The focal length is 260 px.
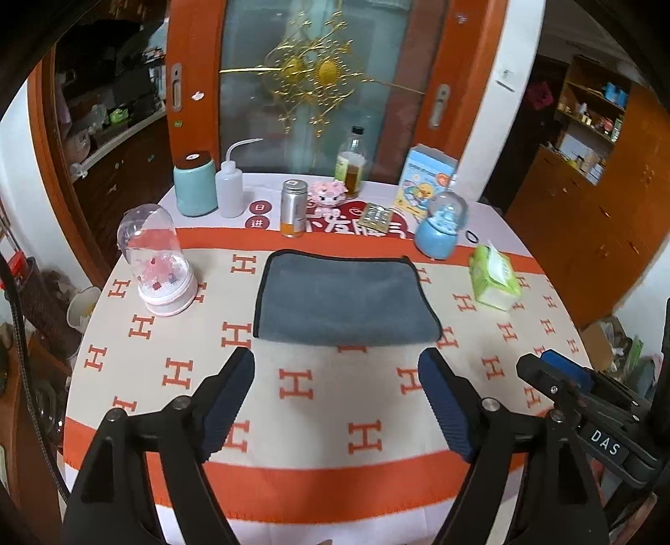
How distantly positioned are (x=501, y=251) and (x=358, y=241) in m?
0.46

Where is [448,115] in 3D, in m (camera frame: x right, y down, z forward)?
(0.365, -0.533, 0.629)

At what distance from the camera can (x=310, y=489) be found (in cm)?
23.8

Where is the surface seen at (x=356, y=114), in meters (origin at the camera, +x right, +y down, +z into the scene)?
(0.068, -0.508, 0.652)

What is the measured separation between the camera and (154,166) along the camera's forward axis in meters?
1.44

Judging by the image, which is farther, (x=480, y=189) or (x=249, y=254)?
(x=480, y=189)

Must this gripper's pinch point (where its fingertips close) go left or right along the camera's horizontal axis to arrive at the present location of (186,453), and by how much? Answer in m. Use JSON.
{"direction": "left", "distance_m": 0.042}

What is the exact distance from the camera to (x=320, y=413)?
12.13 inches

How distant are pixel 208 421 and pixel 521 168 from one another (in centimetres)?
310.7

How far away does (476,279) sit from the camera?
0.51 m

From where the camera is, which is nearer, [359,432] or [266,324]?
[359,432]

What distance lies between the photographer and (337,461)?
0.27m

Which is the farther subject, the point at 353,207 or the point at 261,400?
the point at 353,207

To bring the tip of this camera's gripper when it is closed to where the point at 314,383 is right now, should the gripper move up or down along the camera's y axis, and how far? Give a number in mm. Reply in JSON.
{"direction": "down", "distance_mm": 102}

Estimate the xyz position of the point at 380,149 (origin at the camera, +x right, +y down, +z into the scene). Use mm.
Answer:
(154, -442, 761)

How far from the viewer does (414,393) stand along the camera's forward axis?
0.34 meters

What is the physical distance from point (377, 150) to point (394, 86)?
9.19 inches

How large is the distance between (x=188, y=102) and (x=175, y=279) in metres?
0.58

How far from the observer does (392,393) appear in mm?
340

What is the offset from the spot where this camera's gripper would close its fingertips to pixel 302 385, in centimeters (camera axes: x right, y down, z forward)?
(-4.2, 10.4, 20.0)

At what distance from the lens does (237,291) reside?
419 millimetres

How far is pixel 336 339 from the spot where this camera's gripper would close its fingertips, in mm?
250

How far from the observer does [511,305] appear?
0.47m

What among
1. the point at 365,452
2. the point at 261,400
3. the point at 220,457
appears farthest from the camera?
the point at 261,400

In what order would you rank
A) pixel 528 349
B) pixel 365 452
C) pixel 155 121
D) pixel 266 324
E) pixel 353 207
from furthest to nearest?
pixel 155 121 → pixel 353 207 → pixel 528 349 → pixel 266 324 → pixel 365 452

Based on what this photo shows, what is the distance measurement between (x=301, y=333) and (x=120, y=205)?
1563mm

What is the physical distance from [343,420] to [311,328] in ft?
0.46
